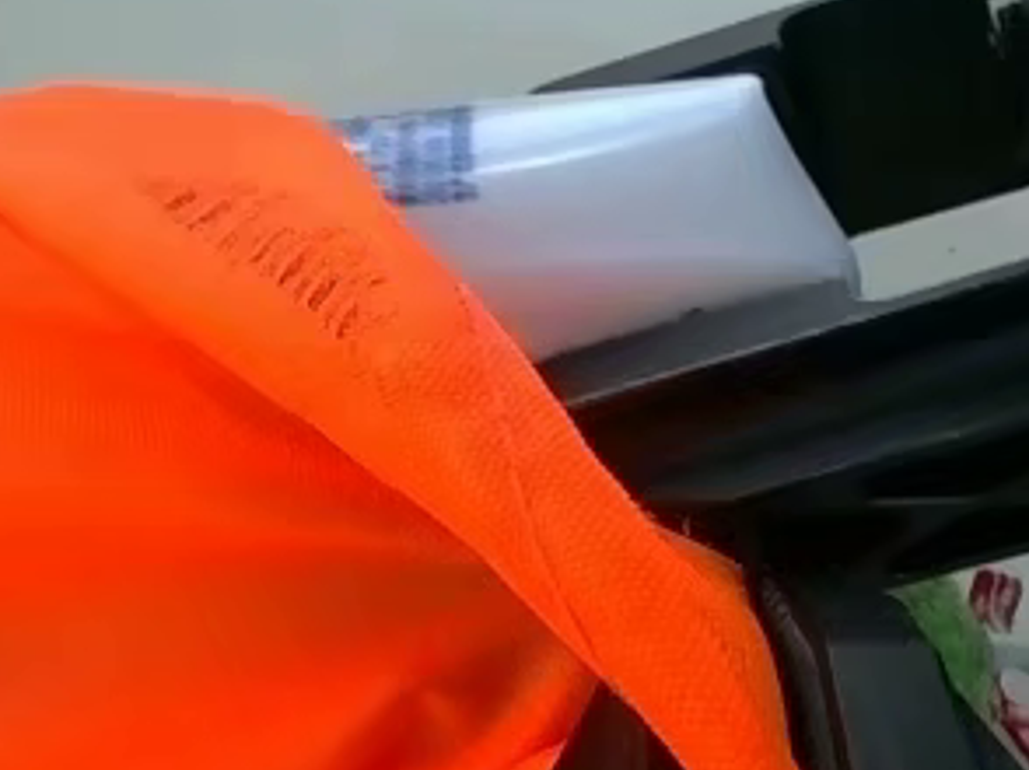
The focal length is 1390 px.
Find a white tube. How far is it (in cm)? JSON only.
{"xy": [610, 211], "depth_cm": 10.2}
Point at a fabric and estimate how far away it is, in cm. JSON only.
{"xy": [68, 579], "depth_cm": 9.9}
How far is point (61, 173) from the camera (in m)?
0.092
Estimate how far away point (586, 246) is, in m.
0.102
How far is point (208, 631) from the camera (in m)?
0.099
